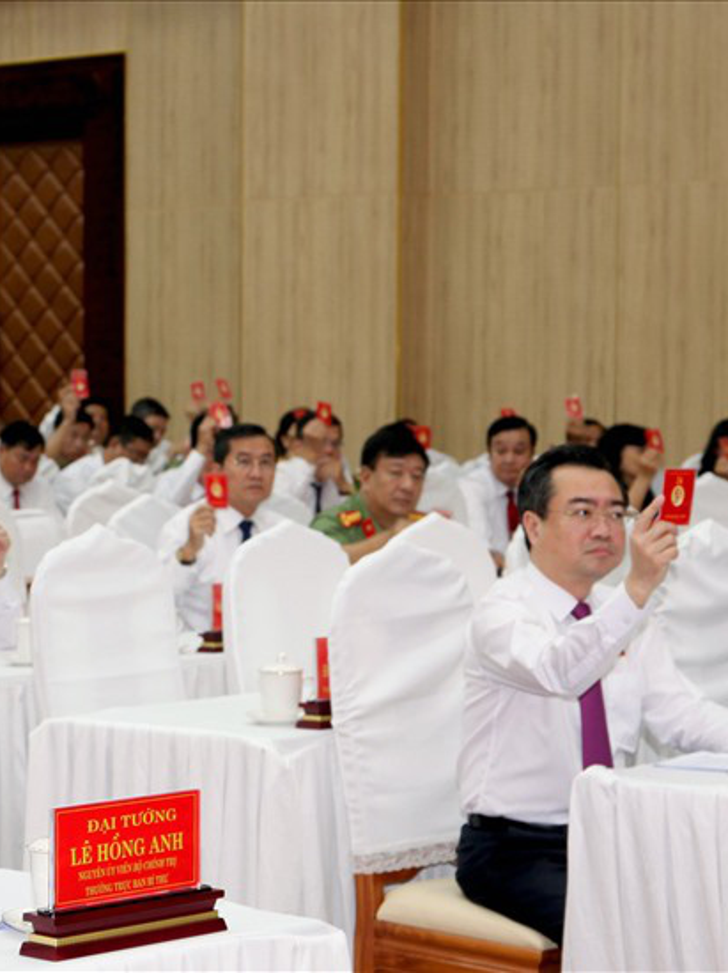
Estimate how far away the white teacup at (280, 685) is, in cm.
422.3
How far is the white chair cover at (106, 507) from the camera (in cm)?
790.6
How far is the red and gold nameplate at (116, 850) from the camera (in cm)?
228.5
